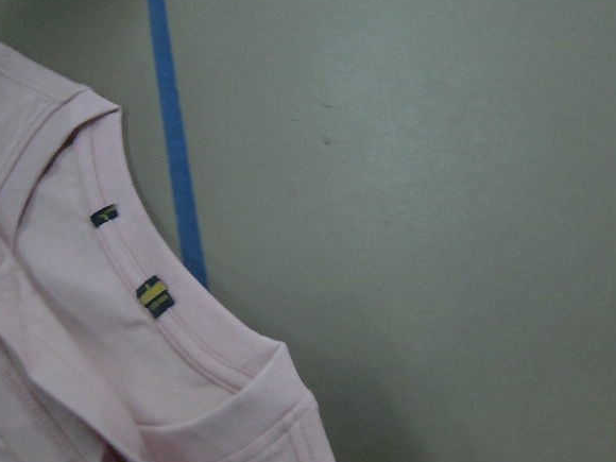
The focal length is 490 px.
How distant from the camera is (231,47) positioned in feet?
0.87

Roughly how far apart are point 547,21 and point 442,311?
173 millimetres

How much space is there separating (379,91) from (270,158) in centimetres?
6.7

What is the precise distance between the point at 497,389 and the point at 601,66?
0.578 feet

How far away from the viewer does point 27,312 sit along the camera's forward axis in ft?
0.68

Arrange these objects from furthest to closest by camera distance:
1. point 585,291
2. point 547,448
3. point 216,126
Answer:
point 216,126 → point 585,291 → point 547,448

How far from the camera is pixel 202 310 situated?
209mm

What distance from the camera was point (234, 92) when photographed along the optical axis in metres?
0.26

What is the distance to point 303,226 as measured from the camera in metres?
0.23

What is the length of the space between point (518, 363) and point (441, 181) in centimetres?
8.8

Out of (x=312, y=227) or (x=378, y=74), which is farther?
(x=378, y=74)

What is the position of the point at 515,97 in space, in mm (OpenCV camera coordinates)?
(105, -68, 250)

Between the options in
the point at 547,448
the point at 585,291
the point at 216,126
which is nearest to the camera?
the point at 547,448

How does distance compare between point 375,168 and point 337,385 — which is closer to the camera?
point 337,385

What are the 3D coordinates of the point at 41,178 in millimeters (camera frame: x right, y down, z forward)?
(-130, -26, 239)

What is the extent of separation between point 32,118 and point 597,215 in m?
0.28

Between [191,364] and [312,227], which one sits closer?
[191,364]

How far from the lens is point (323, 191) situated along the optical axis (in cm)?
23.5

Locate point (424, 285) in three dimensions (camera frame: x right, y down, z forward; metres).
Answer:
(0.051, 0.024, 0.218)

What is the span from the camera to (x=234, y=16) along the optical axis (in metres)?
0.27

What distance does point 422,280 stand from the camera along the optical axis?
0.22 meters

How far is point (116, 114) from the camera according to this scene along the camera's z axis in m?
0.25

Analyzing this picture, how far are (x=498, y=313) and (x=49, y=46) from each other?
27.1 centimetres
